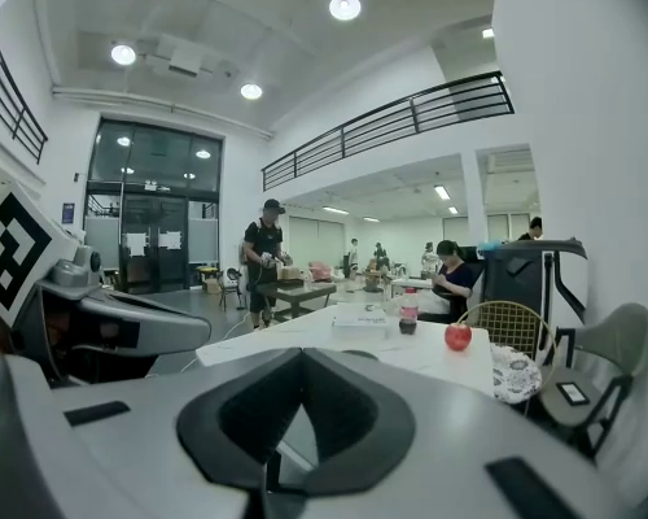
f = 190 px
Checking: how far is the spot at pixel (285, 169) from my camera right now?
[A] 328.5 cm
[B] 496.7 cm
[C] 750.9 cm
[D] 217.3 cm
[B]
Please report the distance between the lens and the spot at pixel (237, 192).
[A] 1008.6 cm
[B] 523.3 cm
[B]
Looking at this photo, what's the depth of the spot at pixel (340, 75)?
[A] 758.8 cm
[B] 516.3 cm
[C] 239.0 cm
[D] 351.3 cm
[D]
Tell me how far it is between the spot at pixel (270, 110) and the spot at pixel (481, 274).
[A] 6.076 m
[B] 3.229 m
[A]
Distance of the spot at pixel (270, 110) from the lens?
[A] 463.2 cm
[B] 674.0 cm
[A]
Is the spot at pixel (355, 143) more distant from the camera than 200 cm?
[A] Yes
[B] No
[A]
